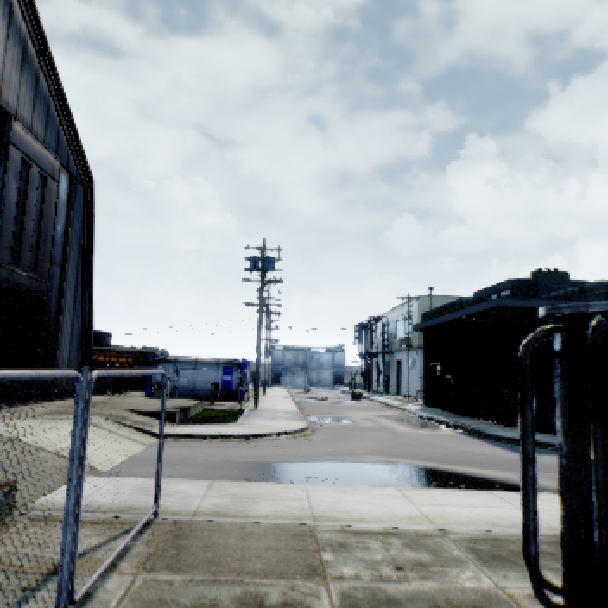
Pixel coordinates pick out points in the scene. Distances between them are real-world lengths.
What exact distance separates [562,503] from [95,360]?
1324 inches

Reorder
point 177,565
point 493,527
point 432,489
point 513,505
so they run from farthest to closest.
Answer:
point 432,489
point 513,505
point 493,527
point 177,565

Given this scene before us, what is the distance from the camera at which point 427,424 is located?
29218 millimetres

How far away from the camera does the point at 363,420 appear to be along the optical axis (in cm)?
2967

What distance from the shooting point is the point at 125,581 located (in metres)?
5.84

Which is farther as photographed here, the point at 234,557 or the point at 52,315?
the point at 52,315

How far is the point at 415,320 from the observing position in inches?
2170

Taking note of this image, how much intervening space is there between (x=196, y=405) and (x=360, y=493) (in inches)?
684

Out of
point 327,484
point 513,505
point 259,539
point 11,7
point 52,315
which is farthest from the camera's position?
point 52,315

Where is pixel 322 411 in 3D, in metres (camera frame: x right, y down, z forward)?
(1.07, 6.71, 34.77)

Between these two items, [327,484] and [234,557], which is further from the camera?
[327,484]

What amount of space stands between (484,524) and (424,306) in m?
46.1

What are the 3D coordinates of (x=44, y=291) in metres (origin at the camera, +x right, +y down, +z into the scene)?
(-11.02, -0.56, 22.94)

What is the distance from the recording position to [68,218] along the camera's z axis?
82.6ft

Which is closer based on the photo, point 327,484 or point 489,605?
point 489,605

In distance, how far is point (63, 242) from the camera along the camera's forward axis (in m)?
25.1

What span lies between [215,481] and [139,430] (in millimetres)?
8334

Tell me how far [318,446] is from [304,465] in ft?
12.8

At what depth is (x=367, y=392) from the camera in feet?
220

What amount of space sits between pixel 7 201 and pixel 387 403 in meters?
32.7

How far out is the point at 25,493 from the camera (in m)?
9.14

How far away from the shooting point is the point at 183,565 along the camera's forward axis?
20.9ft

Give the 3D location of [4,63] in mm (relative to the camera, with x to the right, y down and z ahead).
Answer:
(-10684, -8578, 19005)
